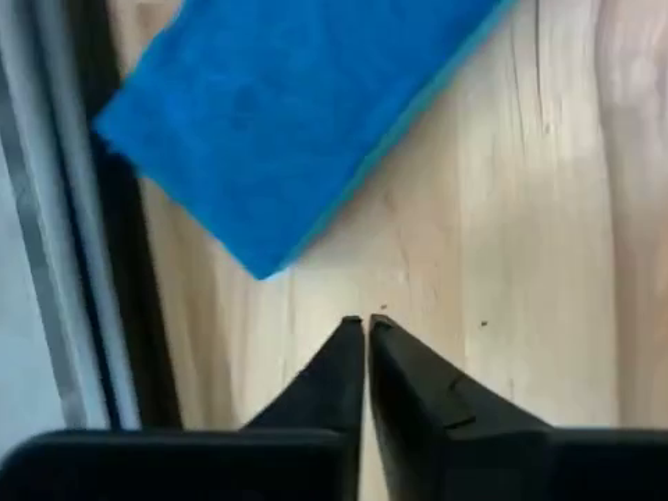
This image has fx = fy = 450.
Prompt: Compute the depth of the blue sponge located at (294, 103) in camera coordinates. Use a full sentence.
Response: The depth of the blue sponge located at (294, 103) is 94 mm.

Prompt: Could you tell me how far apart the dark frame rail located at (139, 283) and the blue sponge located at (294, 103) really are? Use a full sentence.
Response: The estimated distance from the blue sponge located at (294, 103) to the dark frame rail located at (139, 283) is 78 mm.

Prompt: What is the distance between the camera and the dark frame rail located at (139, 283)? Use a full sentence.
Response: Along the camera's viewing axis, the dark frame rail located at (139, 283) is 137 mm out.

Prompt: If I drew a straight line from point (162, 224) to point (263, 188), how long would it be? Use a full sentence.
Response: The estimated distance from point (263, 188) to point (162, 224) is 52 mm.

